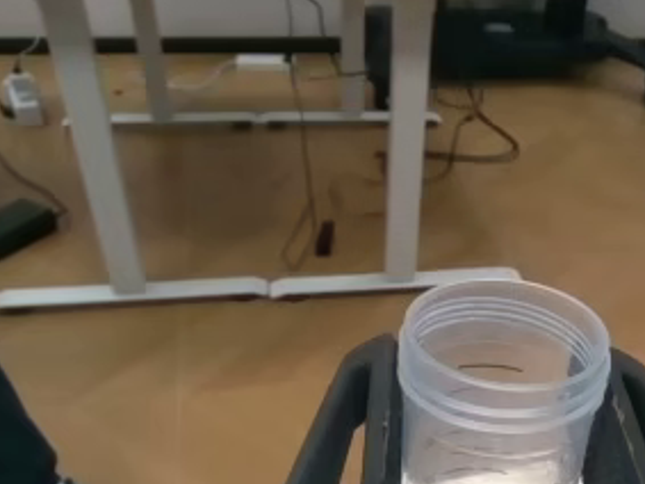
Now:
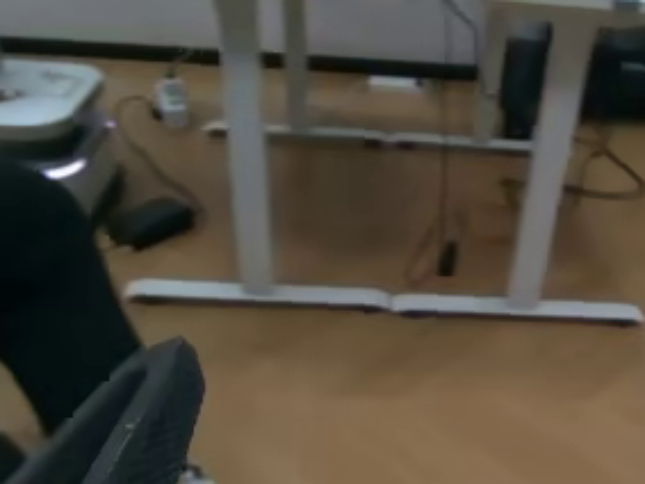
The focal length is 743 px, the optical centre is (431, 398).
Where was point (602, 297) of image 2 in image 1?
[480, 262]
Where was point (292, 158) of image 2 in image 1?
[157, 148]
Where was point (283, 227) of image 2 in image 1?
[153, 221]
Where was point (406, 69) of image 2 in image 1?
[269, 45]
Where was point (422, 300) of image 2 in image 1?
[301, 283]
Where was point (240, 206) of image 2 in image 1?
[96, 205]
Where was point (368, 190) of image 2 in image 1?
[239, 175]
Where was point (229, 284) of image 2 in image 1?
[98, 286]
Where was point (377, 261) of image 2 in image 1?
[252, 247]
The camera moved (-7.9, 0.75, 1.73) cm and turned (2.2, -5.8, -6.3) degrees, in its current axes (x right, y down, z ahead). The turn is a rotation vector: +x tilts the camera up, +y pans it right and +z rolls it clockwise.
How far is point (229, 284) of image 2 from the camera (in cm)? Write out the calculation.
In image 1: (98, 286)
Lens distortion: small
Without the rotation = (98, 286) rotated by (-2.2, 5.8, 6.3) degrees = (198, 288)
Shift in x = 198 − 229 = -31 px
Pixels from centre = 198 − 431 = -233 px
Depth = (focal length × move right − pixels from centre × move ahead) ÷ shift = (743 × (-7.9) − (-233) × 1.73) ÷ (-31) = (-5869.7 − (-403.09)) ÷ (-31) = -5466.61 ÷ (-31) = 176.3 cm
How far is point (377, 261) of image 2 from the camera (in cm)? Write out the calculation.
In image 1: (252, 247)
Lens distortion: small
Without the rotation = (252, 247) rotated by (-2.2, 5.8, 6.3) degrees = (346, 265)
Shift in x = 346 − 377 = -31 px
Pixels from centre = 346 − 431 = -85 px
Depth = (focal length × move right − pixels from centre × move ahead) ÷ shift = (743 × (-7.9) − (-85) × 1.73) ÷ (-31) = (-5869.7 − (-147.05)) ÷ (-31) = -5722.65 ÷ (-31) = 184.6 cm
